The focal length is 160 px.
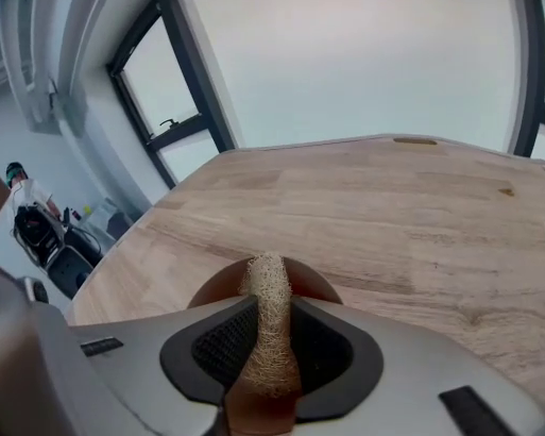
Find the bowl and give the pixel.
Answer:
(216, 288)

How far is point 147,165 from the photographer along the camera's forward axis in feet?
3.861

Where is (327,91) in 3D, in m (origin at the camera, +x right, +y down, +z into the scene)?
(0.235, -0.543, 0.558)

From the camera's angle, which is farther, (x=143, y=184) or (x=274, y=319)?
(x=143, y=184)

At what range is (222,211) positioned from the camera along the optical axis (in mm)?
281

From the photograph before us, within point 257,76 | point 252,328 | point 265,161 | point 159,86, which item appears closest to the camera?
point 252,328

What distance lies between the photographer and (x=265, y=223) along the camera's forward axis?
0.226 metres

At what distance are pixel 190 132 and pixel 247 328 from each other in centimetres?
116.6

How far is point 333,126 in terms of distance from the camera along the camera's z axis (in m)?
0.656

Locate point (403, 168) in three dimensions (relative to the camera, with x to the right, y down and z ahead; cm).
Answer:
(23.3, -8.8, 23.0)

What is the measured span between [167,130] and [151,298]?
1291mm

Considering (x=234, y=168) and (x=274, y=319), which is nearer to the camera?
(x=274, y=319)

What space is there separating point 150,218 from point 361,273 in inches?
18.06

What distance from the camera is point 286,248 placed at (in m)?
0.184

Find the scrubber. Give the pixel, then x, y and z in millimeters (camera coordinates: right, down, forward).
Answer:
(268, 304), at (-3, 58, 101)

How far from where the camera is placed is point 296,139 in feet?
2.548

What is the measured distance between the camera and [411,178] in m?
0.206

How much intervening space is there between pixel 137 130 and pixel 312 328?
1720mm

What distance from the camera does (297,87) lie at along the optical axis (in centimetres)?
58.8
